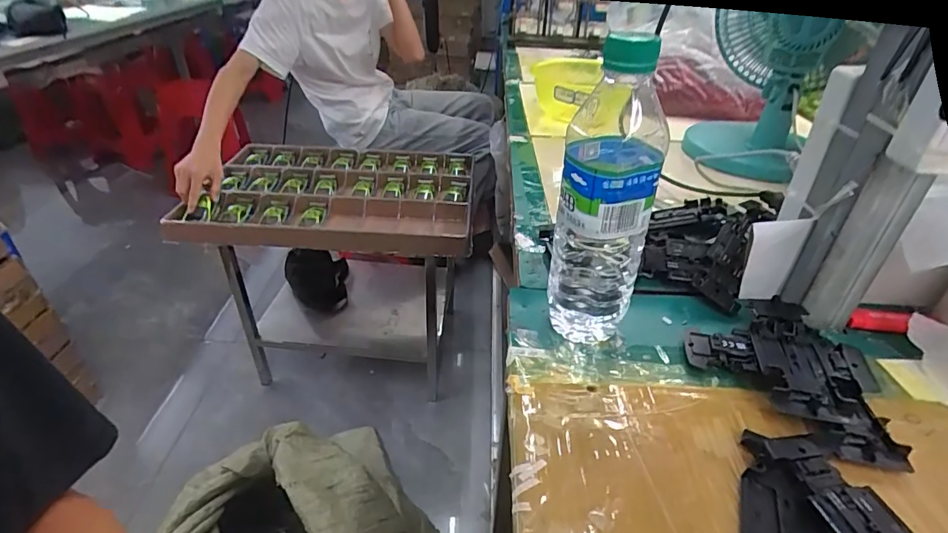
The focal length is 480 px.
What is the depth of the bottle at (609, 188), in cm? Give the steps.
Opposite edges: (631, 32), (591, 344)
True size ≈ 23.0 cm
Apparent size = √((631 − 591)² + (344 − 32)²) = 315 px
Distance = focal length × true size ÷ apparent size = 480 × 23.0 ÷ 315 = 35.0 cm
